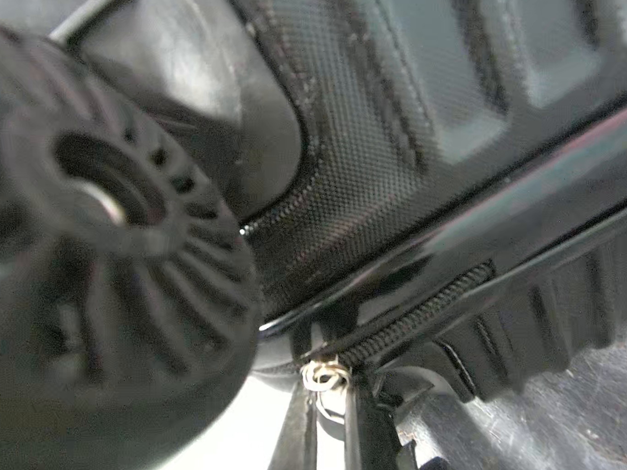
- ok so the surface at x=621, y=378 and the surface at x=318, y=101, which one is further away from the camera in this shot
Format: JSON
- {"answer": "surface at x=621, y=378"}
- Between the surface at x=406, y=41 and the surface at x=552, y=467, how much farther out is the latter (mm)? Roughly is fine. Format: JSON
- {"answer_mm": 69}
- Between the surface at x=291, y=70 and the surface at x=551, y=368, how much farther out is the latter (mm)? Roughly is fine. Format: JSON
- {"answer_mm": 64}
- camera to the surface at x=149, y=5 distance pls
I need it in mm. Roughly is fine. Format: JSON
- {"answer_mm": 62}
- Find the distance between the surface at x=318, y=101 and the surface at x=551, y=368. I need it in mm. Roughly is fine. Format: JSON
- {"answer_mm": 142}
